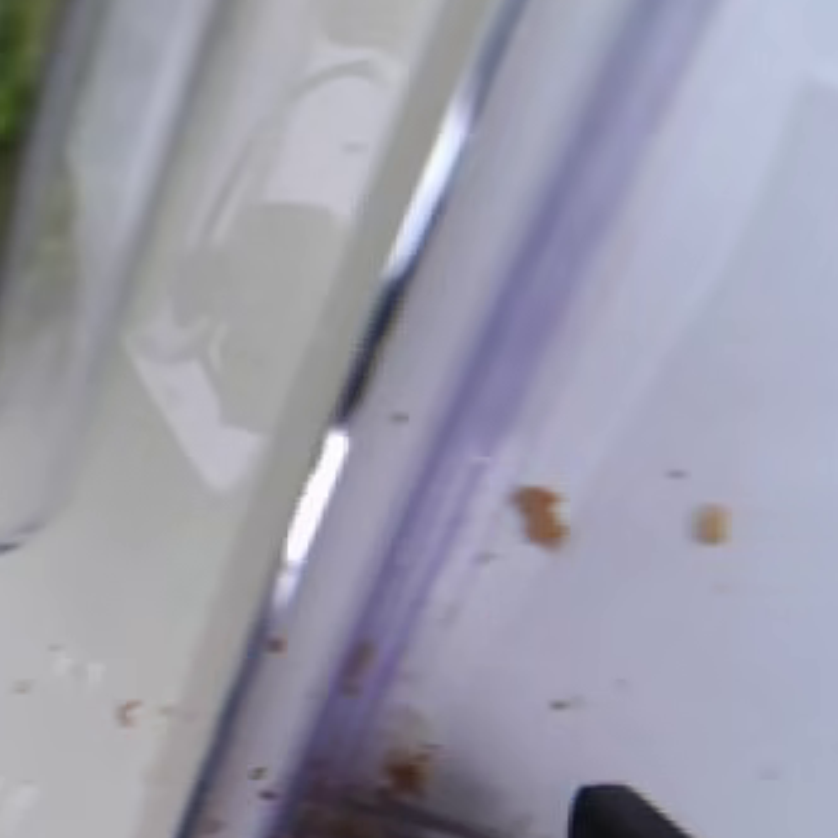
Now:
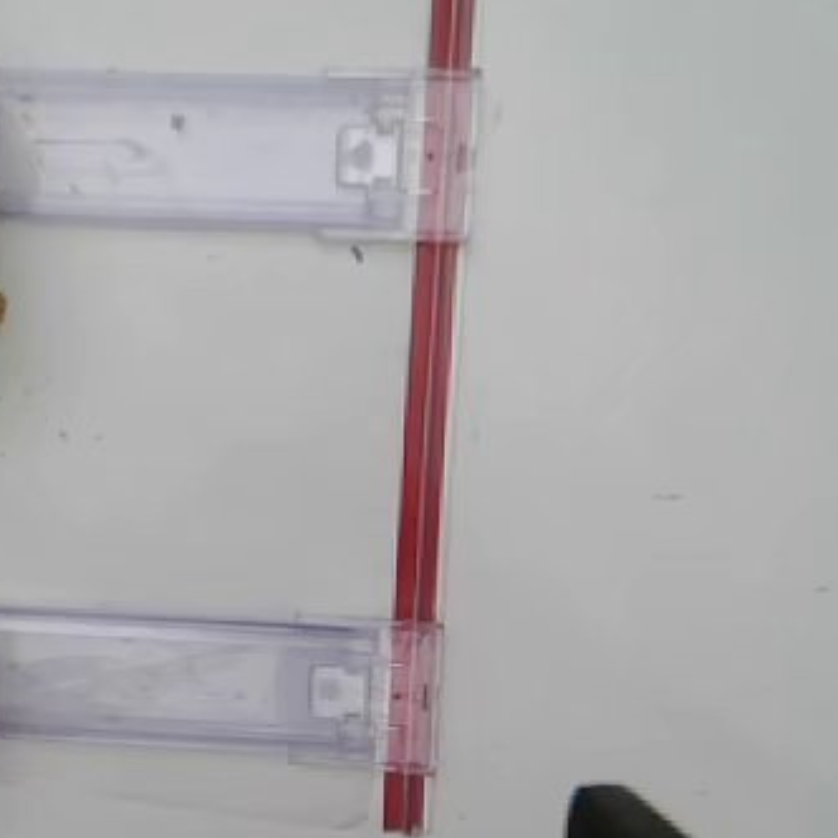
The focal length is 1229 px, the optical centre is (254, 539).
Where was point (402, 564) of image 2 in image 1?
out of view
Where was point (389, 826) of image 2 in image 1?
out of view
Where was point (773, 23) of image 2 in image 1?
out of view
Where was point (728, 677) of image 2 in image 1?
out of view
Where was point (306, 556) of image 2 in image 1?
out of view
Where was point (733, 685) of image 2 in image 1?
out of view
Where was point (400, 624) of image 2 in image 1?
out of view
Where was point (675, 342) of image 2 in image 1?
out of view
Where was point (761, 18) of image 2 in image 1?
out of view
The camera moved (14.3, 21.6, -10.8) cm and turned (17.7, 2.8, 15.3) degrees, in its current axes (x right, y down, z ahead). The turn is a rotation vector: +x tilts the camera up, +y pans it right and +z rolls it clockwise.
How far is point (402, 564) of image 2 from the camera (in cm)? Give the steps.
Same point in image 1: out of view, so can't triangulate
Estimated depth ~ 30.6 cm
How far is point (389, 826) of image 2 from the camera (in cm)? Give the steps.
Same point in image 1: out of view, so can't triangulate
Estimated depth ~ 31.5 cm
